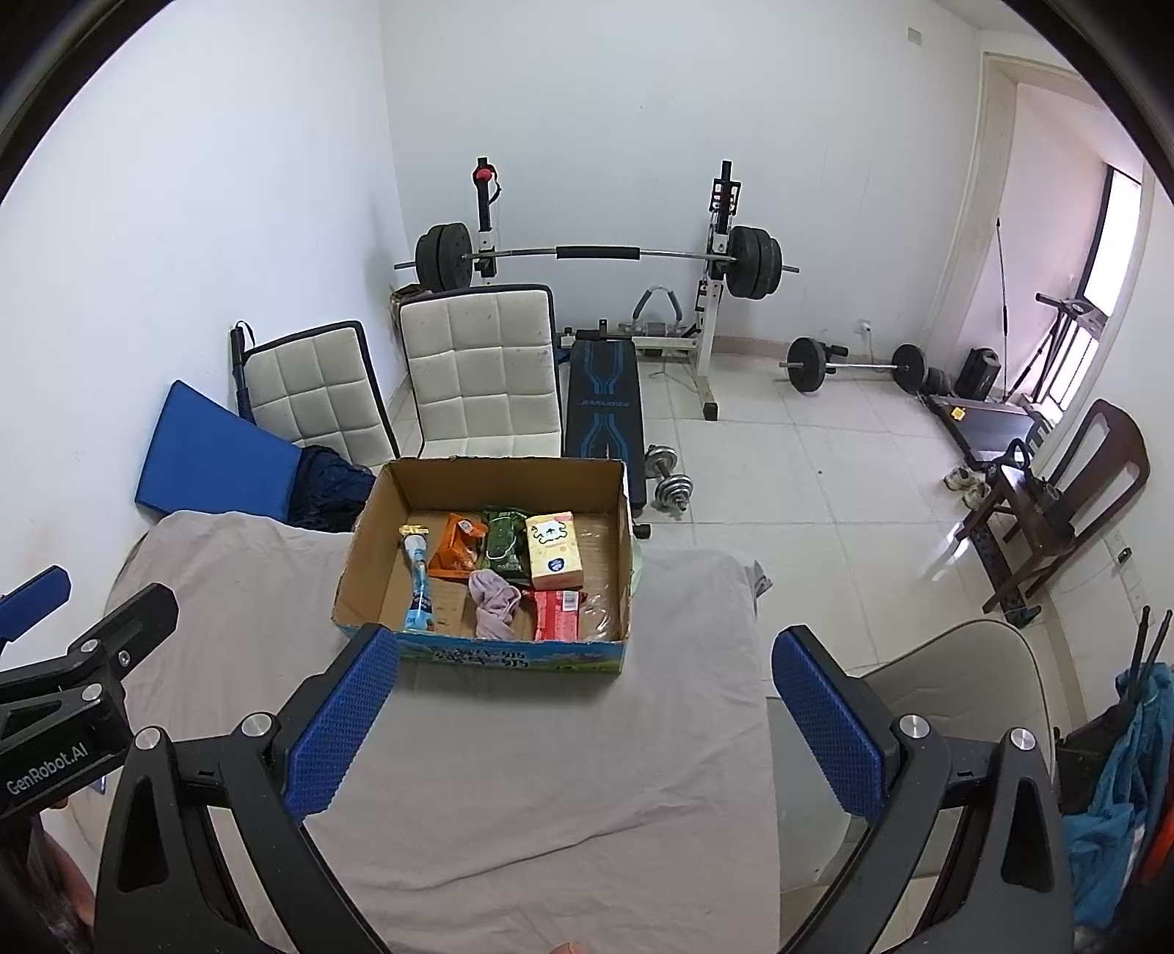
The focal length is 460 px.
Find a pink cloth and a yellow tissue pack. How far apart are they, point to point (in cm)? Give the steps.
Pink cloth: pixel (496, 599), depth ≈ 51.3 cm
Yellow tissue pack: pixel (555, 549), depth ≈ 55.9 cm
Difference in the image plane ≈ 8.7 cm
Depth difference = 55.9 - 51.3 = 4.6 cm
Distance = √(difference in the image plane² + depth difference²) = √(8.7² + 4.6²) = 9.8 cm
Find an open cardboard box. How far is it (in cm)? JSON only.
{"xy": [365, 537], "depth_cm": 52.3}
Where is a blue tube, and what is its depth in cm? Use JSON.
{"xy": [419, 588], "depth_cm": 55.1}
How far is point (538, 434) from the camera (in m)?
1.222
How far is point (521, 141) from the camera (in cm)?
147.5
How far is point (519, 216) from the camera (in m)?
1.743
